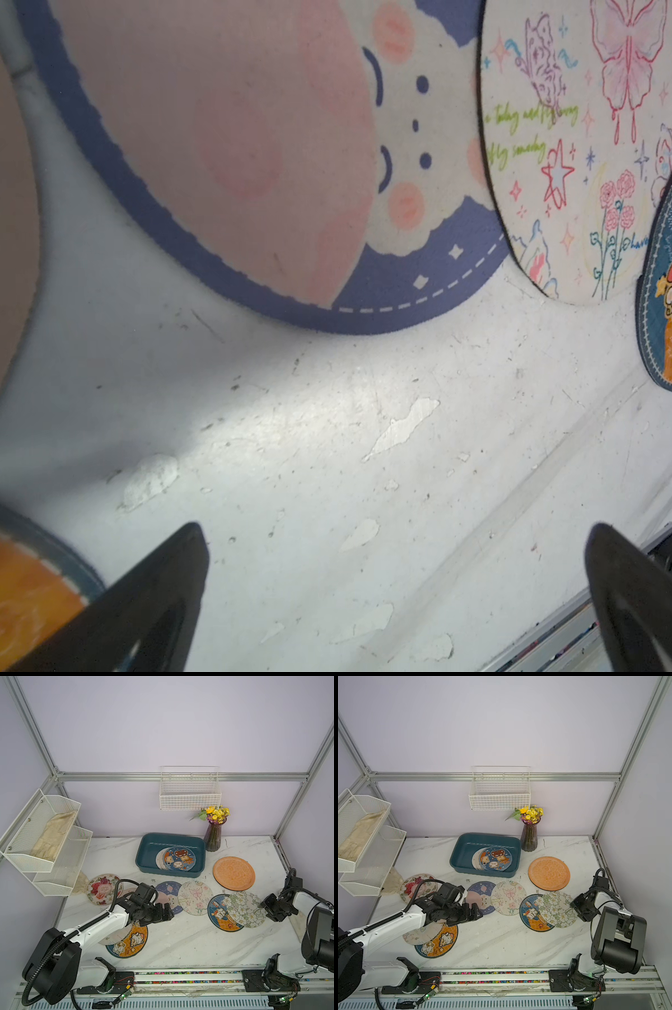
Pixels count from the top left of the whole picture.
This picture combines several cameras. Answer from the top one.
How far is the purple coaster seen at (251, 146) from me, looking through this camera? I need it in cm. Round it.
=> Roughly 11 cm
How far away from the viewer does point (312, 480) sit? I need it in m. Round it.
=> Roughly 0.14 m
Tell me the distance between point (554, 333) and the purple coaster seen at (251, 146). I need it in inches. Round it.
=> Roughly 6 in
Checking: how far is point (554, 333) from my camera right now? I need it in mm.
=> Roughly 178 mm
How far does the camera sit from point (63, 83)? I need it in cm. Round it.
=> Roughly 10 cm
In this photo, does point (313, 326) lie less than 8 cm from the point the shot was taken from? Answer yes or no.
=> No
